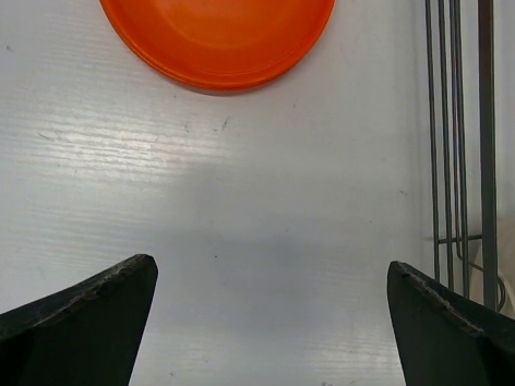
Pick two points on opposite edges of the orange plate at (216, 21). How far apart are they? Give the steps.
Physical size ≈ 13.6 cm
Edge pixels: (111, 22), (325, 22)
Size in the image = 325 - 111 = 214 px
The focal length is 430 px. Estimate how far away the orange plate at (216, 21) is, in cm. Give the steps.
Distance = focal length · physical size / size in the image = 430 · 13.6 / 214 = 27.3 cm
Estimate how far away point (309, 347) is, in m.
0.324
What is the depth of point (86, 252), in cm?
28.4
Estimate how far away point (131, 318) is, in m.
0.131
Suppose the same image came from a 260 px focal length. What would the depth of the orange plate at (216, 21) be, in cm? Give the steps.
Distance = focal length · physical size / size in the image = 260 · 13.6 / 214 = 16.5 cm
